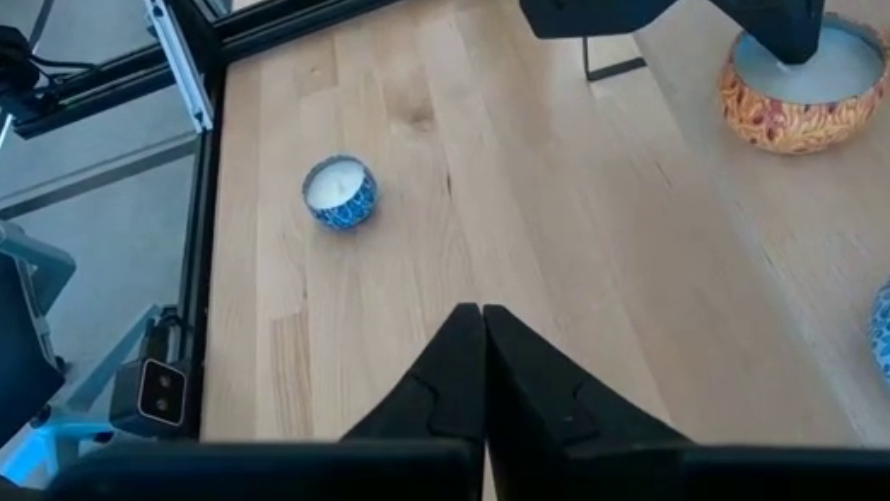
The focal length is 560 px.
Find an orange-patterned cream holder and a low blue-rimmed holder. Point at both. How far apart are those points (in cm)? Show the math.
Orange-patterned cream holder: pixel (798, 106), depth ≈ 22.4 cm
Low blue-rimmed holder: pixel (339, 185), depth ≈ 47.5 cm
Gap across the image ≈ 22.9 cm
Depth gap = 47.5 - 22.4 = 25.1 cm
Distance = √(gap across the image² + depth gap²) = √(22.9² + 25.1²) = 34.0 cm
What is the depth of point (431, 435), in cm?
6.0
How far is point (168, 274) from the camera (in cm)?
164.8
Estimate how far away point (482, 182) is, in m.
0.473
